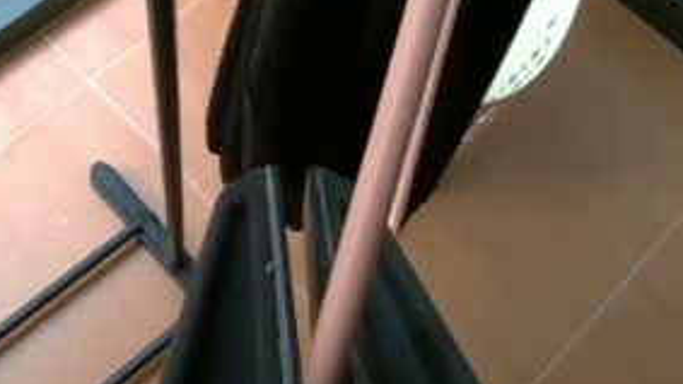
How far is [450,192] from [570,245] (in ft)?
0.665

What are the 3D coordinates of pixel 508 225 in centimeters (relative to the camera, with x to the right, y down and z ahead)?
(25.5, 5.4, 127.1)

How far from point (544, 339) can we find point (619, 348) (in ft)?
0.372

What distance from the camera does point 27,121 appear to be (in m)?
1.192

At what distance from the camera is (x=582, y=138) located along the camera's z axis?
1.359m

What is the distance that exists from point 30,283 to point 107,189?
18.2 centimetres

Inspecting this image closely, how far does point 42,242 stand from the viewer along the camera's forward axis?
111.5 cm

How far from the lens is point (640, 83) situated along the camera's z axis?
1.423 meters

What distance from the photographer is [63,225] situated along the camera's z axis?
113.2 cm

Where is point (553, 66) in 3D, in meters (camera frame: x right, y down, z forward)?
(0.357, -0.215, 1.413)

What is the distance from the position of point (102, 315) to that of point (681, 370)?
860 millimetres

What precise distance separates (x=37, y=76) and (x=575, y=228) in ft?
2.948

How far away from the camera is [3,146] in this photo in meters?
1.169

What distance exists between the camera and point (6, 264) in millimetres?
1092

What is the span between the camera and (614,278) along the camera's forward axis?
1.264 metres

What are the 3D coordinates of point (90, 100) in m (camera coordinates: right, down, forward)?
(-0.408, -0.150, 1.228)

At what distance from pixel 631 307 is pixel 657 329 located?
4.9cm

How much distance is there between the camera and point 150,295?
43.78 inches
